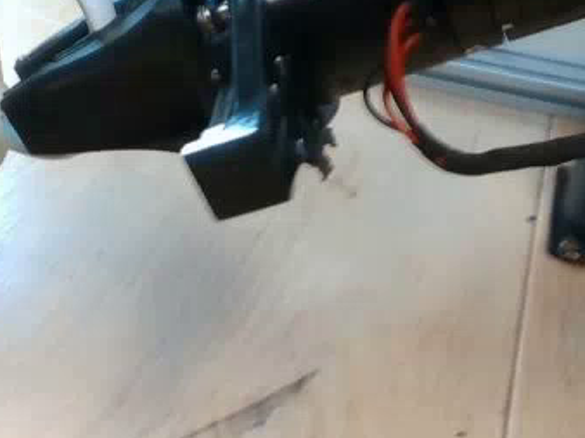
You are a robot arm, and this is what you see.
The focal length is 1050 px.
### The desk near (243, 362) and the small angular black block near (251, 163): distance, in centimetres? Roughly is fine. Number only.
20

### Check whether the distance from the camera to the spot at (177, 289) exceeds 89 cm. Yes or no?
no

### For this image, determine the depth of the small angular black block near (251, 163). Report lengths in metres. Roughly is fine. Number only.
0.23

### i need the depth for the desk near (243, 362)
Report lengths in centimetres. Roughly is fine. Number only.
42

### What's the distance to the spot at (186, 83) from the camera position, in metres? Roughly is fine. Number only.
0.28

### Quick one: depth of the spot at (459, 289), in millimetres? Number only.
477

